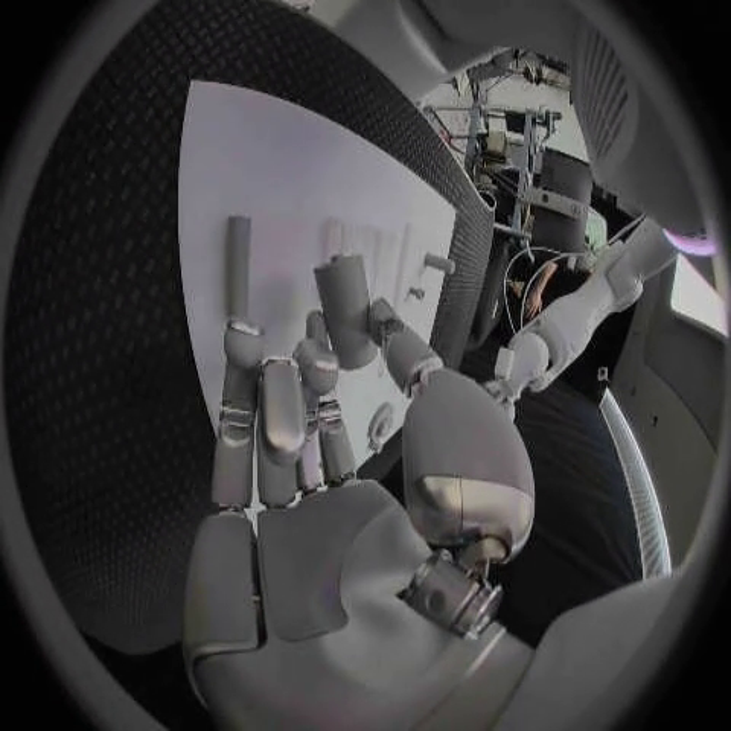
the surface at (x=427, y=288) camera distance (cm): 31.2
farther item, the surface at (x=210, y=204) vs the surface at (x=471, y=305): surface at (x=471, y=305)
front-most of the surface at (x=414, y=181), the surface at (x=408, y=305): surface at (x=414, y=181)
